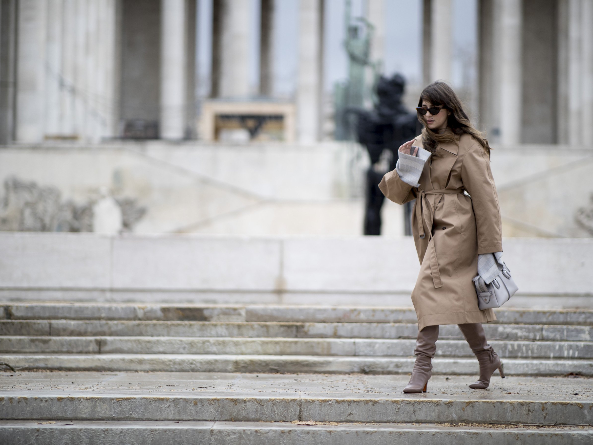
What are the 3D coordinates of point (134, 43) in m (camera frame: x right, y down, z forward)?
(-9.82, -10.84, 78.61)

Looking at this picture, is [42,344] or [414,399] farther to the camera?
[42,344]

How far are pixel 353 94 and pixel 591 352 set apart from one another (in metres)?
35.6

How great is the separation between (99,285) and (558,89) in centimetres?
5985

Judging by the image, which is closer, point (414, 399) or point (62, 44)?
point (414, 399)

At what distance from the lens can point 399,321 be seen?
12.7 meters

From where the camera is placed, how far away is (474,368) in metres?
10.7

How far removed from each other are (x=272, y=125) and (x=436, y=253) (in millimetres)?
52520

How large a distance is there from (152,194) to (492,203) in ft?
104

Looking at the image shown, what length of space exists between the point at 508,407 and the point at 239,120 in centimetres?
4749

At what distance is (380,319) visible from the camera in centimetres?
1274

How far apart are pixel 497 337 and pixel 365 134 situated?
9.13 meters

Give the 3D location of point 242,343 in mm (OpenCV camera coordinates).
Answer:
(-484, 1074, 11490)

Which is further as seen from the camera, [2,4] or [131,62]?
[131,62]

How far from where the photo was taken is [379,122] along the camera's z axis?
20549 millimetres

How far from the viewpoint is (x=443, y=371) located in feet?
34.9

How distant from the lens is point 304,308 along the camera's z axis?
13.0m

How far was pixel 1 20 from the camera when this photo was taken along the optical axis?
5762 cm

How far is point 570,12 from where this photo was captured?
64.8 metres

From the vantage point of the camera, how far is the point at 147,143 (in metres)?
40.2

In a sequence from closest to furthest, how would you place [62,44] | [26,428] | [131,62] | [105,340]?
[26,428], [105,340], [62,44], [131,62]

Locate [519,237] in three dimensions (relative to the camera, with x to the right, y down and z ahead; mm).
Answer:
(6720, 443, 38897)

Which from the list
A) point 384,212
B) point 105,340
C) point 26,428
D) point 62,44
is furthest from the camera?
point 62,44
